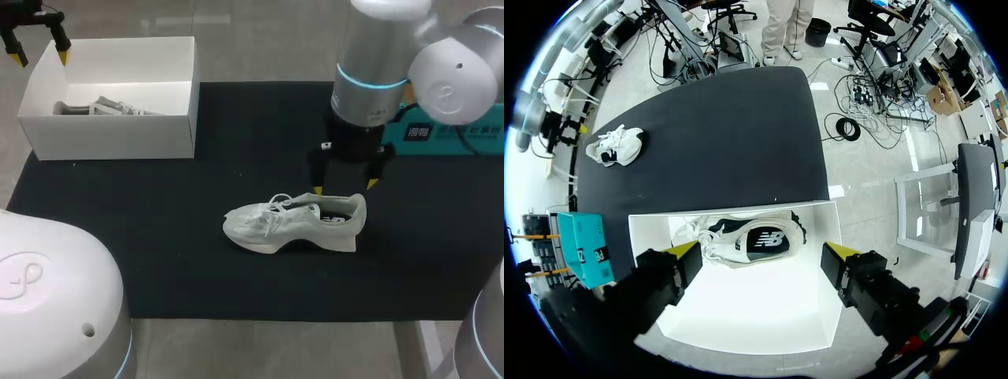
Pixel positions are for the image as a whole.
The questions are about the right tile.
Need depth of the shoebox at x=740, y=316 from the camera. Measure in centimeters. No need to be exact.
34 centimeters
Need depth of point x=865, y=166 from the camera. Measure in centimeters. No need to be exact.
107 centimeters
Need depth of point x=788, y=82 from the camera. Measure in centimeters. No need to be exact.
39 centimeters
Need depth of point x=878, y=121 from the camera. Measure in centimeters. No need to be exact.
108 centimeters
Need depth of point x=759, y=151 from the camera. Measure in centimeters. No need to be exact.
38 centimeters
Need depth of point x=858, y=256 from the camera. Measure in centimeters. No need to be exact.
8 centimeters
